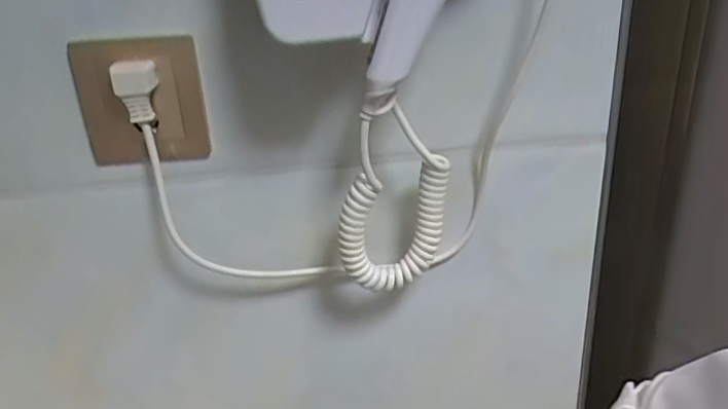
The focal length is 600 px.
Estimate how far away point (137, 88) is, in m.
0.411
